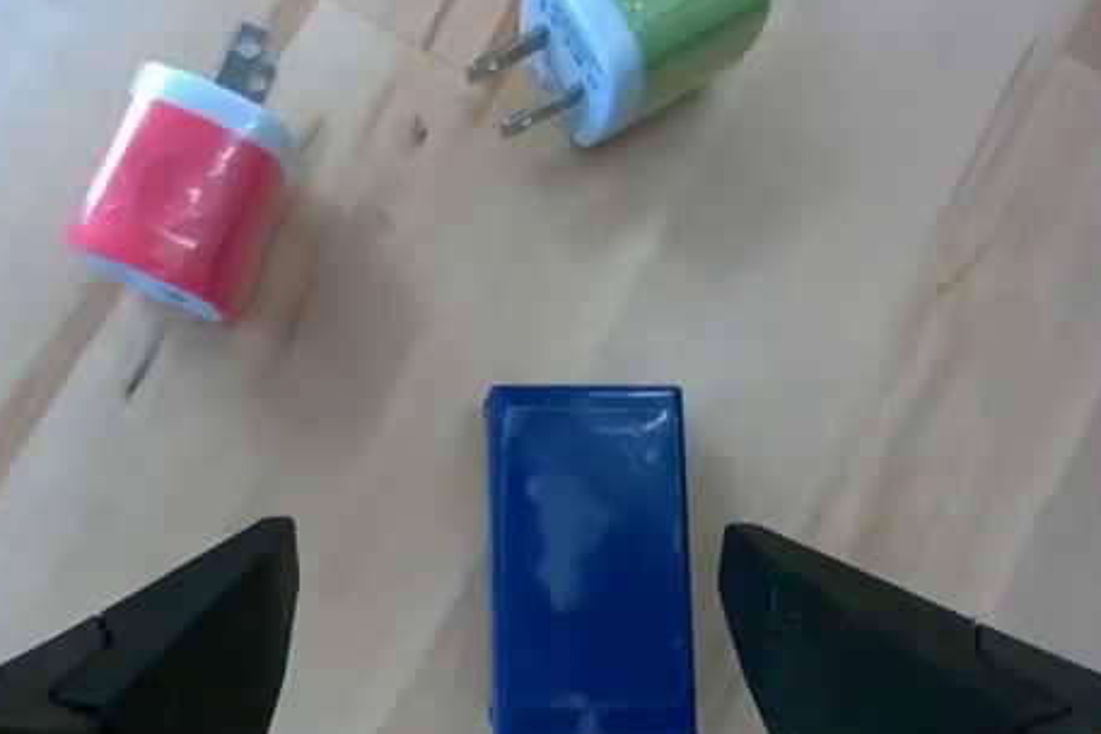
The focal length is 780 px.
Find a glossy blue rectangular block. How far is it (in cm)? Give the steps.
Location: (592, 566)
Edges: (491, 567), (689, 564)
Span in the image = sqrt((689 - 491)**2 + (567 - 564)**2) = 198 px
Actual span ~ 3.2 cm
Depth = focal length * actual span / span in the image = 780 * 3.2 / 198 = 12.6 cm
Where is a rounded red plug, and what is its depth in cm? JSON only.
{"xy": [177, 189], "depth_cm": 12.5}
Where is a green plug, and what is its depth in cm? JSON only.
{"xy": [672, 42], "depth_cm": 13.4}
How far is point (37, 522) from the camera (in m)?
0.150
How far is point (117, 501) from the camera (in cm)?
15.0
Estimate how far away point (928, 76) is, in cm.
15.8
